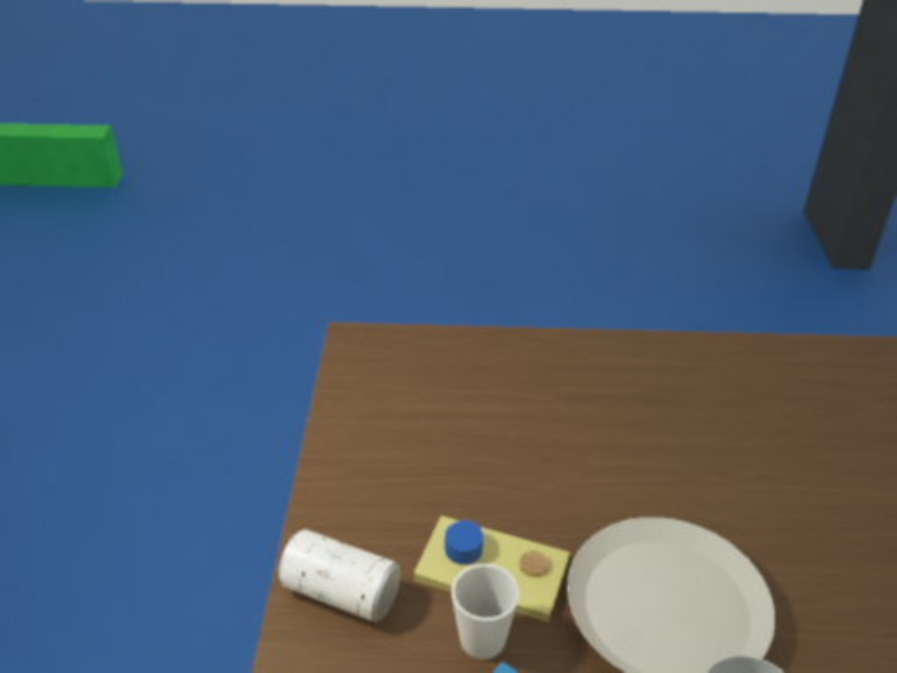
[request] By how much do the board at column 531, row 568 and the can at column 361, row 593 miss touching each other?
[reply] approx. 2.2cm
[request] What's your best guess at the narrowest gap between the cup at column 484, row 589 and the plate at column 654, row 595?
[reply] approx. 7.0cm
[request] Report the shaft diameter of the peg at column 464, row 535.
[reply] approx. 4.5cm
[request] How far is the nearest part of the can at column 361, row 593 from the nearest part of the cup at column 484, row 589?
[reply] approx. 7.6cm
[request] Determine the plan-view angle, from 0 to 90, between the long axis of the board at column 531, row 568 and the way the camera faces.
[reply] approx. 70°
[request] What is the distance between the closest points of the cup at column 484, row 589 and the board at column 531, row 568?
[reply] approx. 1.9cm
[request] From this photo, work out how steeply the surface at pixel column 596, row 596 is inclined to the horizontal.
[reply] approx. 0°
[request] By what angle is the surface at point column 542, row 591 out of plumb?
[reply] approx. 90°
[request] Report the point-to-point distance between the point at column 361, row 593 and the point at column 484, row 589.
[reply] approx. 13.1cm
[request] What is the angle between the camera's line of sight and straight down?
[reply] approx. 52°
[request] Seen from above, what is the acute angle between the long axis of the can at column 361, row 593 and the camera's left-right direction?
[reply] approx. 23°
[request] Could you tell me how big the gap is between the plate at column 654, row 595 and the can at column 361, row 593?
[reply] approx. 18.7cm
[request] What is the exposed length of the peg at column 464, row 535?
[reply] approx. 2.5cm
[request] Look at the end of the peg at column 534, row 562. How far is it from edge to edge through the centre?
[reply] approx. 3.3cm
